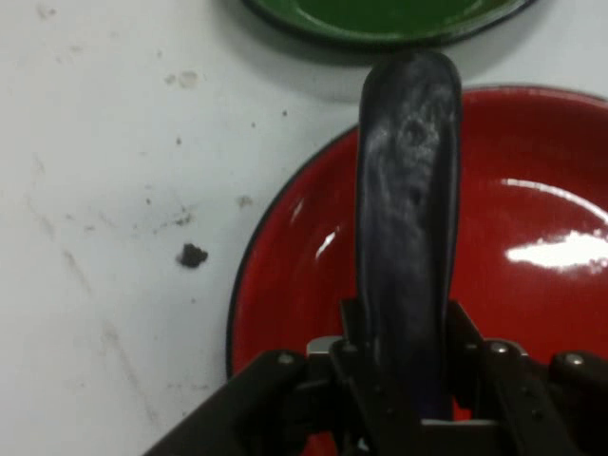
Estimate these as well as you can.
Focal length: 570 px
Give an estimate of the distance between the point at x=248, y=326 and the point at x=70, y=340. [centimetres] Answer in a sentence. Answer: The point at x=248, y=326 and the point at x=70, y=340 sit about 10 centimetres from each other.
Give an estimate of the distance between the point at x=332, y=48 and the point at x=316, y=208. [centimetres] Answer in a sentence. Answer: The point at x=332, y=48 and the point at x=316, y=208 sit about 12 centimetres from each other.
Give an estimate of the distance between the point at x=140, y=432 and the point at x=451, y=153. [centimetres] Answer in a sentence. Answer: The point at x=140, y=432 and the point at x=451, y=153 sit about 20 centimetres from each other.
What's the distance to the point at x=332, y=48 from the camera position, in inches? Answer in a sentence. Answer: The range from the camera to the point at x=332, y=48 is 13 inches.
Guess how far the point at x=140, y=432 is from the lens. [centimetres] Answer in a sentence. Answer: From the lens, the point at x=140, y=432 is about 27 centimetres away.
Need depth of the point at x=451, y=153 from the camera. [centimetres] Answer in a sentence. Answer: The point at x=451, y=153 sits 17 centimetres from the camera.
